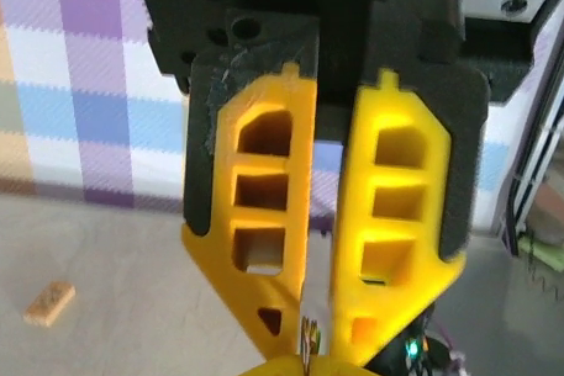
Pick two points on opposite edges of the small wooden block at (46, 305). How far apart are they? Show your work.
Physical span: about 6.4 cm
Opposite edges: (33, 324), (66, 281)
Span in the image = sqrt((66 - 33)^2 + (324 - 281)^2) = 54 px
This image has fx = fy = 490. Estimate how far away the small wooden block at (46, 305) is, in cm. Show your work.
Depth = focal length * physical span / span in the image = 490 * 6.4 / 54 = 58.1 cm
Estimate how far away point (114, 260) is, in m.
0.67
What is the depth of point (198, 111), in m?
0.10
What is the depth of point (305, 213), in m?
0.10
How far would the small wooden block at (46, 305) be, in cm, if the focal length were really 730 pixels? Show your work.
Depth = focal length * physical span / span in the image = 730 * 6.4 / 54 = 86.5 cm
